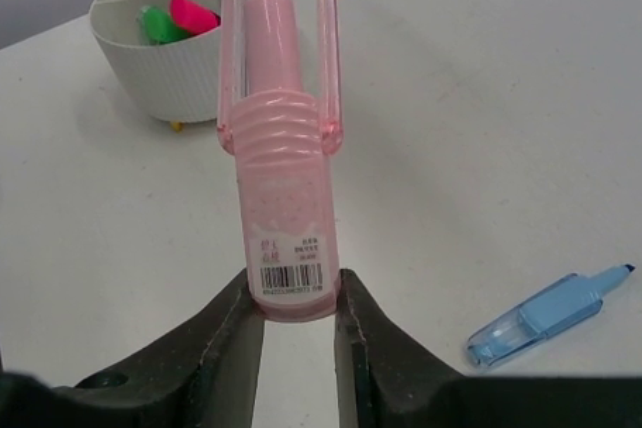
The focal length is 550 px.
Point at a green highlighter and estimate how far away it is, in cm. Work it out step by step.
Location: (158, 28)
Edges: (140, 11), (171, 42)
Size in the image = sqrt((171 - 140)^2 + (42 - 11)^2) = 44 px
Real size: about 3.0 cm
Depth = focal length * real size / size in the image = 550 * 3.0 / 44 = 37.5 cm
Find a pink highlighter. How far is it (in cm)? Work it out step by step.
Location: (280, 131)
Edges: (221, 116), (340, 111)
Size in the image = sqrt((340 - 221)^2 + (116 - 111)^2) = 119 px
Real size: about 2.6 cm
Depth = focal length * real size / size in the image = 550 * 2.6 / 119 = 12.0 cm
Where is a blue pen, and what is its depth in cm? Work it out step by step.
Location: (573, 297)
Edges: (540, 291), (561, 331)
Size in the image = sqrt((561 - 540)^2 + (331 - 291)^2) = 45 px
Real size: about 2.5 cm
Depth = focal length * real size / size in the image = 550 * 2.5 / 45 = 30.6 cm
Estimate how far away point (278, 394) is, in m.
0.326
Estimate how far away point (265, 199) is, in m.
0.118
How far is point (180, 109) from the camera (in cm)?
44.8
